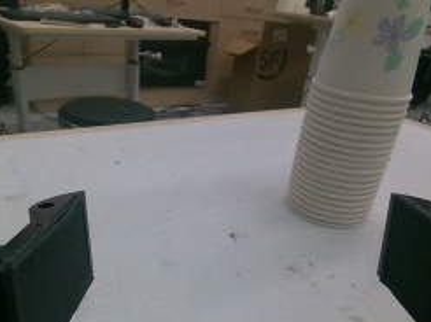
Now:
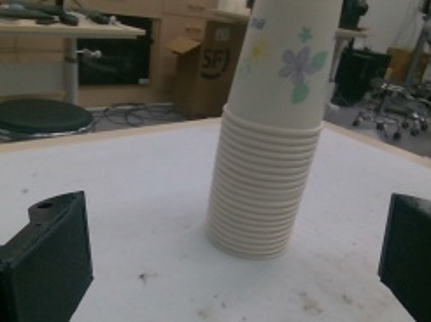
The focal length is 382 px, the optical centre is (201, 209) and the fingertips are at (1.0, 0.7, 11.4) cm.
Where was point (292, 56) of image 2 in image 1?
[387, 24]
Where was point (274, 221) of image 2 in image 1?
[358, 190]
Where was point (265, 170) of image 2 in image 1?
[352, 138]
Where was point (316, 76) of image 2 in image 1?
[410, 43]
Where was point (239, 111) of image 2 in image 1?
[329, 81]
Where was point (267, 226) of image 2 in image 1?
[351, 195]
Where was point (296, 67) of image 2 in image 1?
[391, 35]
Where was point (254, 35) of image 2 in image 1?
[350, 6]
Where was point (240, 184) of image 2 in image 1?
[326, 152]
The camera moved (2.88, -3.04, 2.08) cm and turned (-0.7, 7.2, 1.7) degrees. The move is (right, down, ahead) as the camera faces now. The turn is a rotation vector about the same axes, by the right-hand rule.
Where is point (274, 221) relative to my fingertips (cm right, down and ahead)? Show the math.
In image 1: (358, 190)
Lens distortion: small
Corrected for the turn = (358, 190) rotated by (0.7, -7.2, -1.7) degrees = (304, 182)
Disparity in y = 182 − 221 = -39 px
Pixels from centre = 182 − 209 = -27 px
Depth = (focal length × move down − pixels from centre × move ahead) / disparity = (382 × (-3.04) − (-27) × 2.08) / (-39) = (-1161.28 − (-56.16)) / (-39) = -1105.12 / (-39) = 28.3 cm
Right of the camera = (x − centre x) × depth / focal length = (274 − 201) × 28.3 / 382 = 5.4 cm
Down from the camera = (y − centre y) × depth / focal length = (221 − 209) × 28.3 / 382 = 0.9 cm
Offset = (right, down, depth) − fingertips = (5.4, 0.9, 28.3) − (1.0, 0.7, 11.4) = (4.4, 0.2, 16.9) cm
Between the fingers? no
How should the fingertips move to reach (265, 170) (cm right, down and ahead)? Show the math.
In image 1: (352, 138)
Lens distortion: small
Corrected for the turn = (352, 138) rotated by (0.7, -7.2, -1.7) degrees = (297, 132)
Disparity in y = 132 − 170 = -38 px
Pixels from centre = 132 − 209 = -77 px
Depth = (focal length × move down − pixels from centre × move ahead) / disparity = (382 × (-3.04) − (-77) × 2.08) / (-38) = (-1161.28 − (-160.16)) / (-38) = -1001.12 / (-38) = 26.3 cm
Right of the camera = (x − centre x) × depth / focal length = (265 − 201) × 26.3 / 382 = 4.4 cm
Down from the camera = (y − centre y) × depth / focal length = (170 − 209) × 26.3 / 382 = -2.7 cm
Offset = (right, down, depth) − fingertips = (4.4, -2.7, 26.3) − (1.0, 0.7, 11.4) = (3.4, -3.4, 14.9) cm
Between the fingers? no
